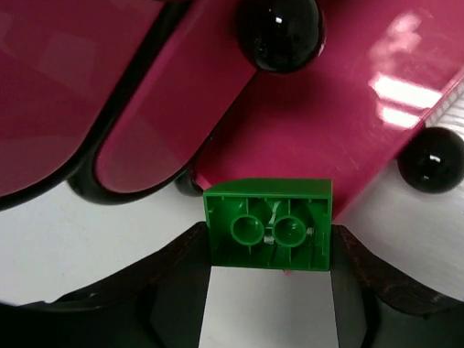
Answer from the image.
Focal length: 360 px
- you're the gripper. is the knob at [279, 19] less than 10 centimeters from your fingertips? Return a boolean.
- true
